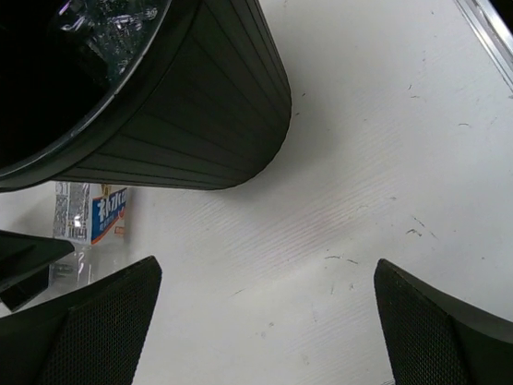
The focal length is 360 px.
Input: What left-right shift would put the TCP in line with the dark bin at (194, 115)?
Output: left by 4.3cm
Input: Checking: how far is the dark bin from my camera right now?
Output: approx. 20.2cm
